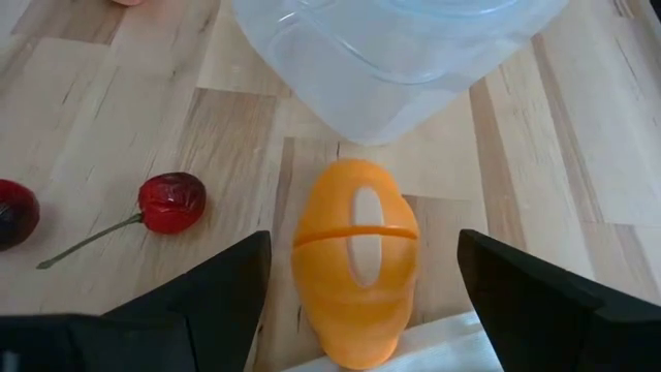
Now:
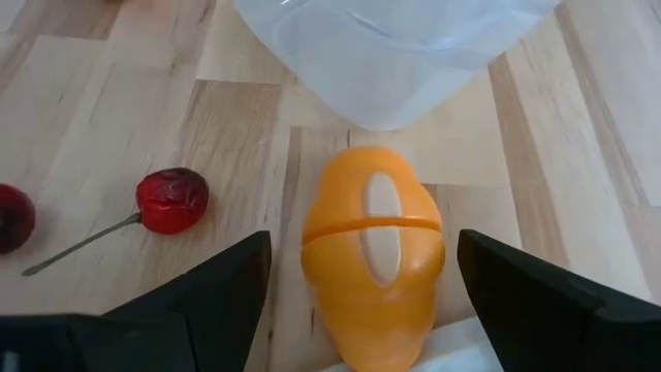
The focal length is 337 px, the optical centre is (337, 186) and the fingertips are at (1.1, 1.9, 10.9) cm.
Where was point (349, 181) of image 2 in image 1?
[338, 192]
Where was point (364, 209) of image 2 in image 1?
[351, 218]
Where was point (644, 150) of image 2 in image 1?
[603, 172]
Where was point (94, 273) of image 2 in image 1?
[95, 270]
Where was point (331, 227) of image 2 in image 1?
[320, 233]
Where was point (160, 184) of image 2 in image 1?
[162, 187]
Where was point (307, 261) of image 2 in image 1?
[296, 264]
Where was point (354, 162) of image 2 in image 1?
[343, 175]
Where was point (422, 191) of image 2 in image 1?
[403, 204]
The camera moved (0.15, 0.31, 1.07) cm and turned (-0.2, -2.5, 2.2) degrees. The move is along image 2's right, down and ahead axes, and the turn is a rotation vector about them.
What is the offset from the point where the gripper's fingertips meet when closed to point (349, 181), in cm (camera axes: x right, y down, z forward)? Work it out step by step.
In image 1: (338, 192)
Lens distortion: small
Corrected for the turn = (338, 192) rotated by (0.2, 2.5, -2.2) degrees = (353, 191)
Parallax in y = 191 − 181 = 10 px
Pixels from centre = 191 − 186 = 5 px
Depth = (focal length × move down − pixels from centre × move ahead) ÷ parallax = (337 × 0.31 − 5 × 1.07) ÷ 10 = (104.47 − 5.35) ÷ 10 = 99.12 ÷ 10 = 9.9 cm
Right of the camera = (x − centre x) × depth ÷ focal length = (349 − 337) × 9.9 ÷ 337 = 0.4 cm
Down from the camera = (y − centre y) × depth ÷ focal length = (181 − 186) × 9.9 ÷ 337 = -0.1 cm
Offset = (right, down, depth) − fingertips = (0.4, -0.1, 9.9) − (1.1, 1.9, 10.9) = (-0.7, -2.0, -1.0) cm
Between the fingers? no
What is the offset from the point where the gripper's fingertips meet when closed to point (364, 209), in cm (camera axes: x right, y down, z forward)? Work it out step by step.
In image 1: (351, 218)
Lens distortion: small
Corrected for the turn = (351, 218) rotated by (0.2, 2.5, -2.2) degrees = (367, 216)
Parallax in y = 216 − 209 = 7 px, too small to triangulate
Depth ≈ 9.1 cm
Right of the camera = (x − centre x) × depth ÷ focal length = (364 − 337) × 9.1 ÷ 337 = 0.7 cm
Down from the camera = (y − centre y) × depth ÷ focal length = (209 − 186) × 9.1 ÷ 337 = 0.6 cm
Offset = (right, down, depth) − fingertips = (0.7, 0.6, 9.1) − (1.1, 1.9, 10.9) = (-0.4, -1.3, -1.8) cm
Between the fingers? no
